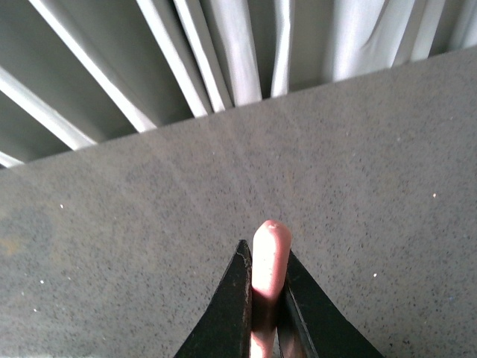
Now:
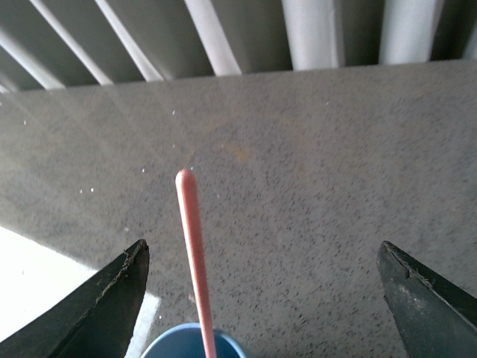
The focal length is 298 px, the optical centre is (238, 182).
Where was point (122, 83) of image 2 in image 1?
out of view
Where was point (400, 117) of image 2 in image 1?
[132, 183]
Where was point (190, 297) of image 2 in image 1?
out of view
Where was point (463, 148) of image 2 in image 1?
[167, 202]
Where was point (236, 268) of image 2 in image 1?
out of view
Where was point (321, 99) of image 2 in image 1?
[80, 177]
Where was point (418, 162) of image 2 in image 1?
[137, 223]
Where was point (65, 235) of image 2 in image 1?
out of view
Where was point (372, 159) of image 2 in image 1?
[107, 227]
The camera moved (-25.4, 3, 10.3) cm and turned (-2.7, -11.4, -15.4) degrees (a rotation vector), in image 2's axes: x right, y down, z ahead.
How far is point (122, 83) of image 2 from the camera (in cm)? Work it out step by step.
Match in image 1: out of view, so can't triangulate
Depth ~ 57.3 cm
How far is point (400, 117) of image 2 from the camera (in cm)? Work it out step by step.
Match in image 1: (132, 183)
Lens distortion: small
With the camera's turn undone = (132, 183) rotated by (2.7, 11.4, 15.4) degrees = (199, 150)
Shift in x = 199 - 400 = -201 px
Pixels from centre = 199 - 238 = -39 px
Depth = (focal length * move right - pixels from centre * move ahead) / shift = (298 * (-25.4) - (-39) * 10.3) / (-201) = (-7569.2 - (-401.7)) / (-201) = -7167.5 / (-201) = 35.7 cm
